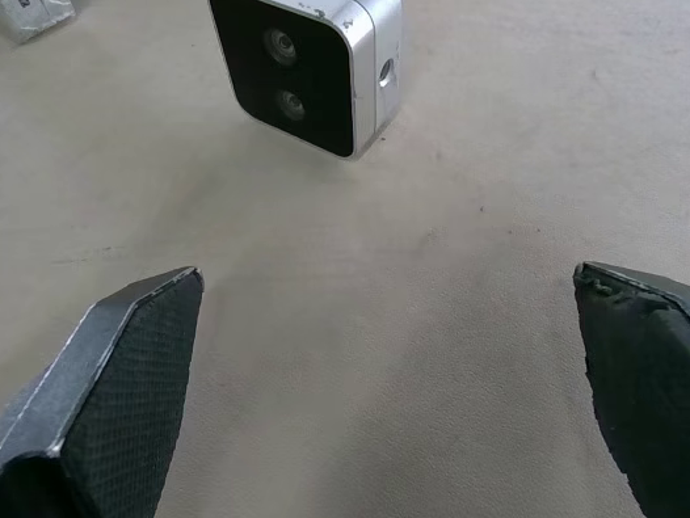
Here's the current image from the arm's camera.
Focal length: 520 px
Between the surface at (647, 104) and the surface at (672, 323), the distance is 9.0 cm.
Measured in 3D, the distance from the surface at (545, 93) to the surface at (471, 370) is 8.2 cm.
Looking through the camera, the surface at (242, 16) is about 12.2 cm away.
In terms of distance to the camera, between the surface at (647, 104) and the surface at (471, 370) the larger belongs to the surface at (647, 104).
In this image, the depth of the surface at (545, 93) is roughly 14.0 cm.
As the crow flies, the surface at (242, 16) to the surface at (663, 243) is 10.9 cm.
